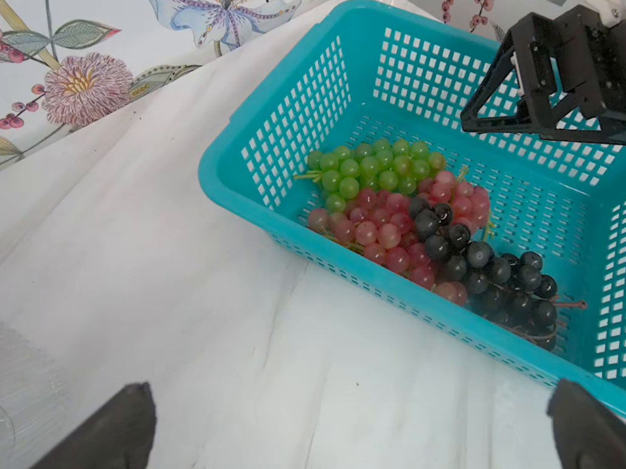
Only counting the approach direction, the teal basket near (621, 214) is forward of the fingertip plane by 0.259 metres.
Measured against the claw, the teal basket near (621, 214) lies right.
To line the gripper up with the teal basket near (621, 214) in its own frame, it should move 0.246 metres to the right and 0.112 metres down.
